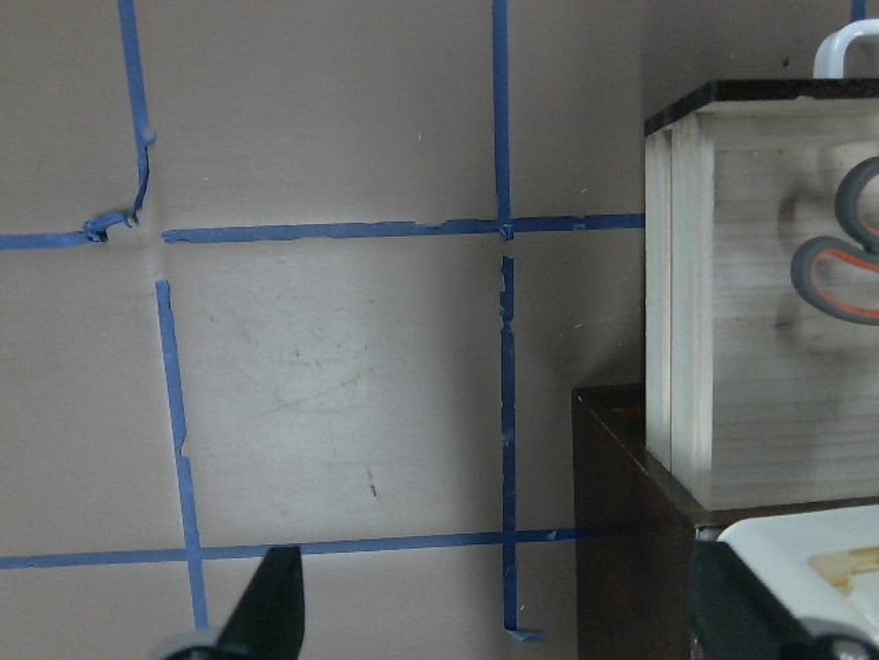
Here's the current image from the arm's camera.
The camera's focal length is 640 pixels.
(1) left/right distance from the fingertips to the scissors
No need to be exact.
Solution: 19 centimeters to the right
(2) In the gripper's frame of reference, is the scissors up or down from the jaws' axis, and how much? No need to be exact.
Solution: 8 centimeters up
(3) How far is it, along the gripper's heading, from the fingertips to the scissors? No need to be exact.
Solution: 19 centimeters
